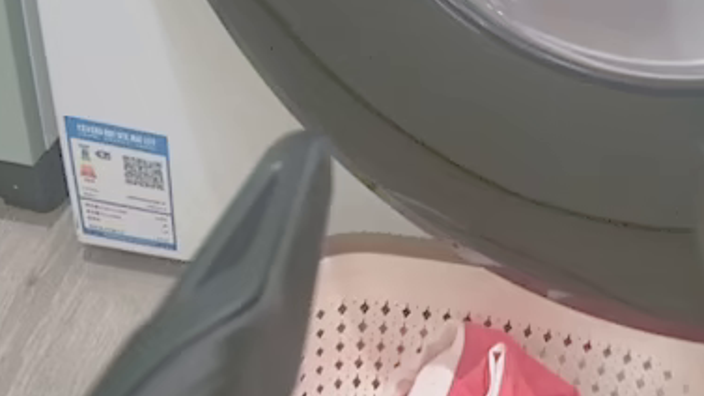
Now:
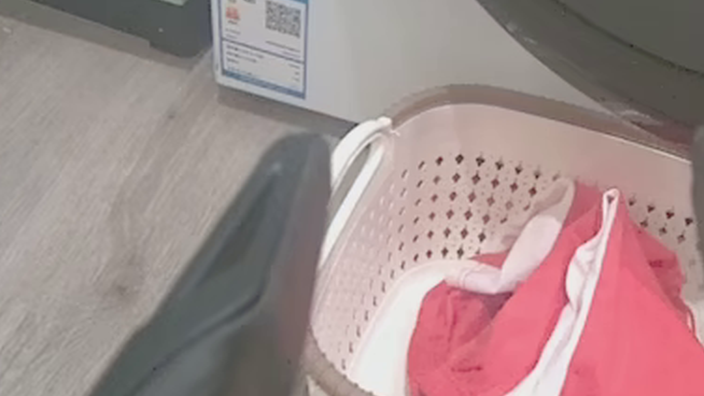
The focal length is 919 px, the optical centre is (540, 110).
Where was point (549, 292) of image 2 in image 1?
out of view
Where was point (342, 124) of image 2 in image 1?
hidden
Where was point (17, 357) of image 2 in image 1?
out of view
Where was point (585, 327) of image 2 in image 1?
out of view
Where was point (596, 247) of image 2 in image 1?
out of view
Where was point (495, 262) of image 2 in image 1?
out of view
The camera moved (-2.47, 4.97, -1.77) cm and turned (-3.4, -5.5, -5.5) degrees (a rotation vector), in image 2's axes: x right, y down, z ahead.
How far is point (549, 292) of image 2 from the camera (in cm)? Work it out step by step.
Same point in image 1: out of view, so can't triangulate
Estimated depth ≈ 48.2 cm
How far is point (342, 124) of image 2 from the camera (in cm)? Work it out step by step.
Same point in image 1: hidden, so can't triangulate
Estimated depth ≈ 73.6 cm
